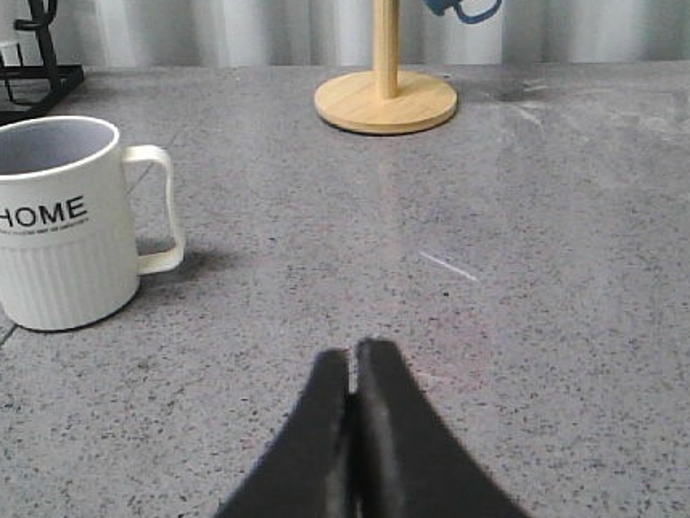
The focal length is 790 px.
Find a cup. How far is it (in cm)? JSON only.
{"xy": [44, 177], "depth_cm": 38.8}
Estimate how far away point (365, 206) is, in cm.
54.4
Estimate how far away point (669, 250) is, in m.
0.475
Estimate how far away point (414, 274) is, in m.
0.466
